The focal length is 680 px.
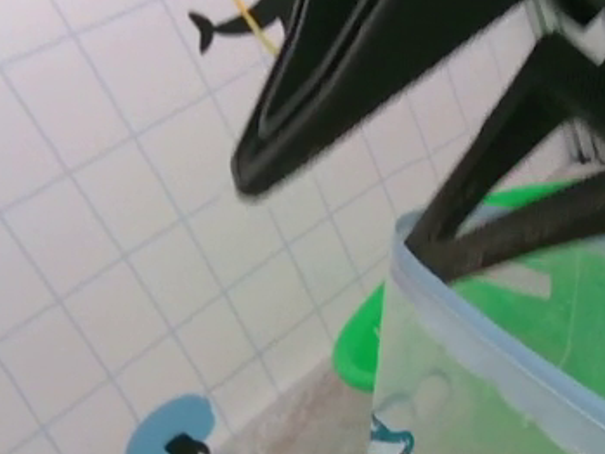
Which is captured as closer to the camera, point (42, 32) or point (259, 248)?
point (42, 32)

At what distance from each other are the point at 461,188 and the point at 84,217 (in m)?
0.47

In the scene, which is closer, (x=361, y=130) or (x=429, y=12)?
(x=429, y=12)

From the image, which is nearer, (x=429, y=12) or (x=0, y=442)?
(x=429, y=12)

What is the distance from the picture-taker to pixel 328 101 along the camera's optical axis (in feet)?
0.40

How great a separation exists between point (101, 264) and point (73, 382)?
4.03 inches

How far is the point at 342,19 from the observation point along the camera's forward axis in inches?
5.55

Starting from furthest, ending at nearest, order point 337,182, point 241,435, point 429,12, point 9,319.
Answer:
point 337,182 > point 241,435 > point 9,319 > point 429,12

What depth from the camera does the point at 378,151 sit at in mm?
740

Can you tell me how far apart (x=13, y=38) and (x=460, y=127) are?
0.47m

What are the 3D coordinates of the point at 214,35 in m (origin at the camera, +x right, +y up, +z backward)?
(-0.078, 0.172, -0.638)

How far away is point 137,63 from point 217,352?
27.1 centimetres

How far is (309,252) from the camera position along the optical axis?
704 mm

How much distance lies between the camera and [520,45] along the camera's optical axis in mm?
838

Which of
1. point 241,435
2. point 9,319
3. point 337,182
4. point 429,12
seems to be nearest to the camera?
point 429,12

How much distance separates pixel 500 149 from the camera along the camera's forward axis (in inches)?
6.82

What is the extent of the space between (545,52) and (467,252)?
57 mm

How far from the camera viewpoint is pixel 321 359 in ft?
2.36

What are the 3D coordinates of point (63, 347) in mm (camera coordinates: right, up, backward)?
(-198, -101, -589)

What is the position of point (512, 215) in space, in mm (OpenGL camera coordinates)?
(50, 3, -157)

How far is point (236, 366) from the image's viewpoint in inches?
26.40

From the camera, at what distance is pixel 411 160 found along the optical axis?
0.76m

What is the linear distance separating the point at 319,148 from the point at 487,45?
74.4cm
